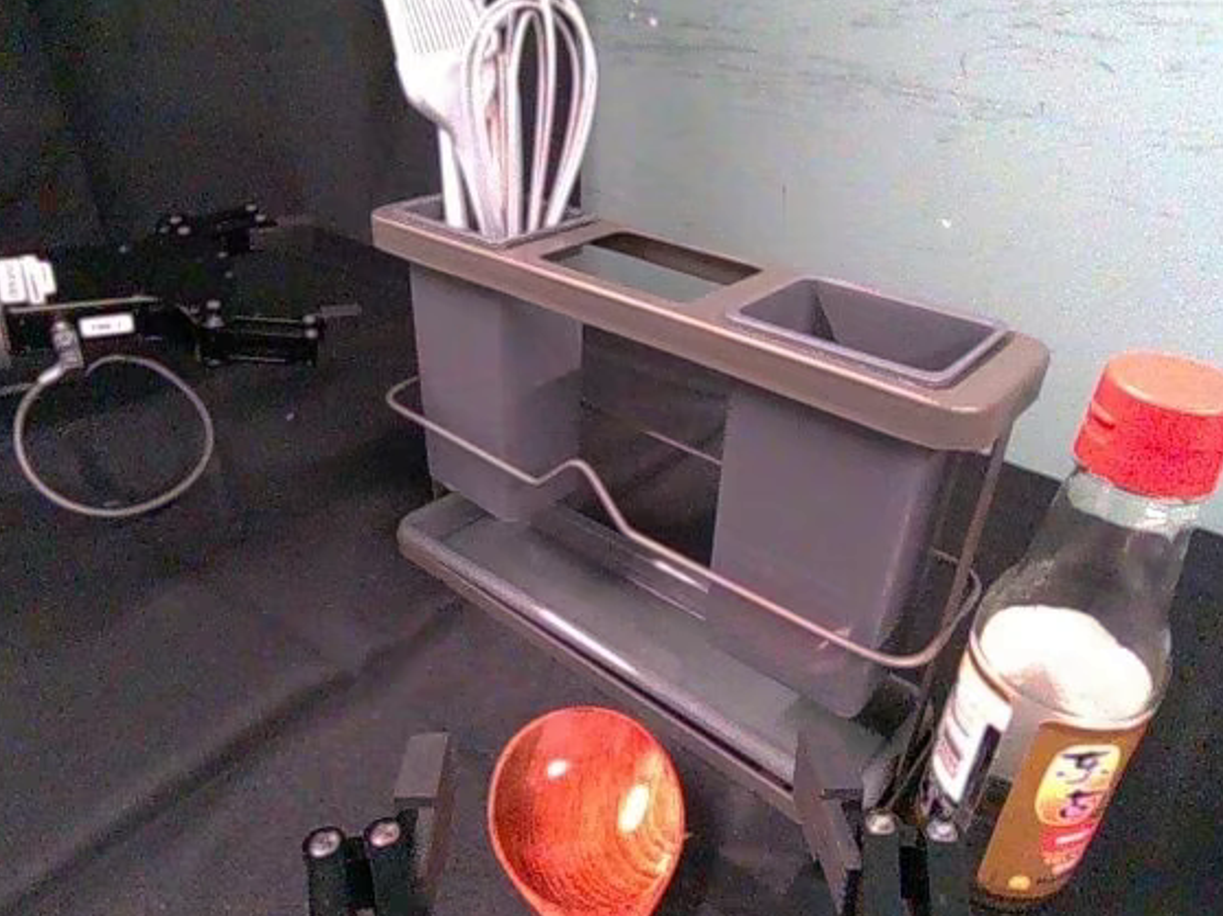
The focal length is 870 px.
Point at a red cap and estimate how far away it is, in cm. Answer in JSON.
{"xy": [1167, 417], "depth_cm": 18.4}
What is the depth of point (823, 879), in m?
0.274
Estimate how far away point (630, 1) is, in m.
0.862
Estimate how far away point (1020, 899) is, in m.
0.252
